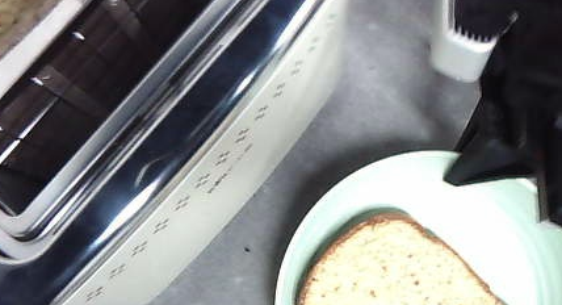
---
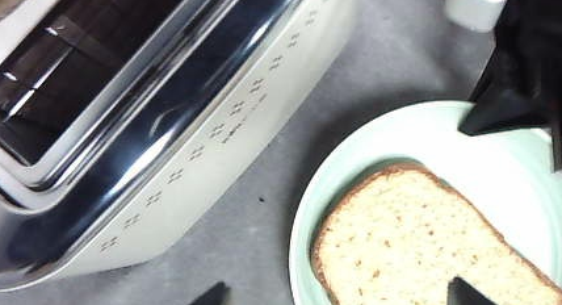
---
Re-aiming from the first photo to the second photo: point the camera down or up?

down

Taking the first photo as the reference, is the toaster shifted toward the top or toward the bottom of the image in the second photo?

toward the top

